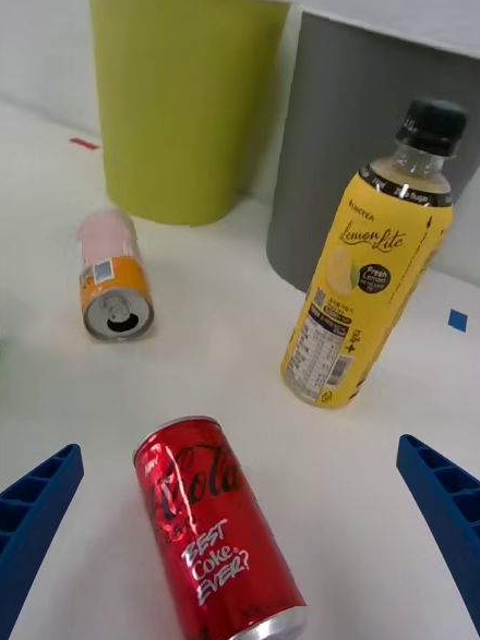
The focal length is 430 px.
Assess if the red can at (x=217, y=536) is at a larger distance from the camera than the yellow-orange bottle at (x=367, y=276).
Nope.
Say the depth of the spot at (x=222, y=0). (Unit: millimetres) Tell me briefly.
Looks like 365 mm.
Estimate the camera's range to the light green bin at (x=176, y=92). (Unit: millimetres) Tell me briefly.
Around 413 mm.
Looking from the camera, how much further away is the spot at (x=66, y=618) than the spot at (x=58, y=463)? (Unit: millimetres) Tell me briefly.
That's about 58 mm.
